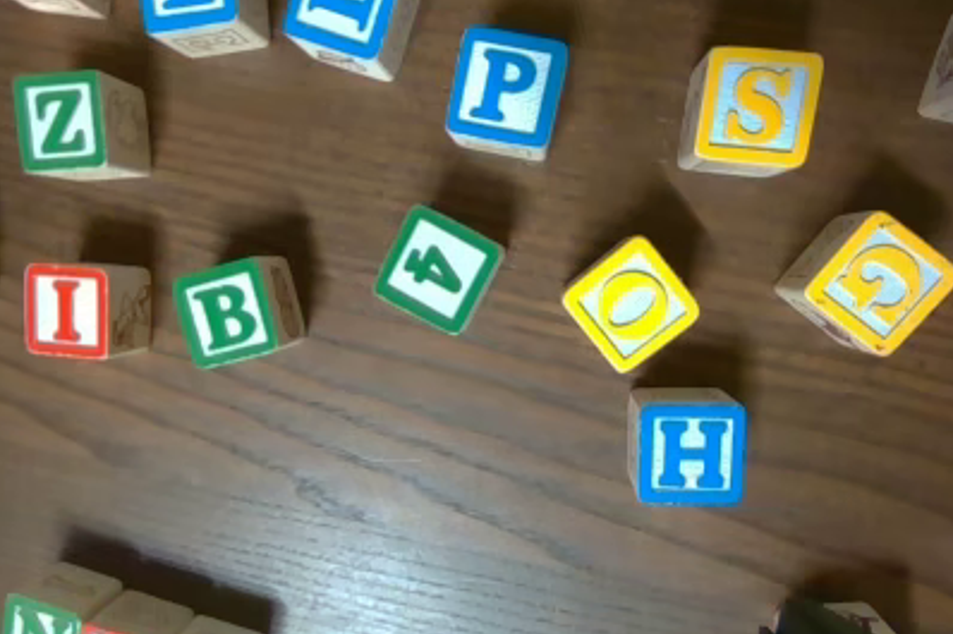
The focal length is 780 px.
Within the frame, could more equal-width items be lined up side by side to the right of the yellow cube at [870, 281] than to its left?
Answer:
no
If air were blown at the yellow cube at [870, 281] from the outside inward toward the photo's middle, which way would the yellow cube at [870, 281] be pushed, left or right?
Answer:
left
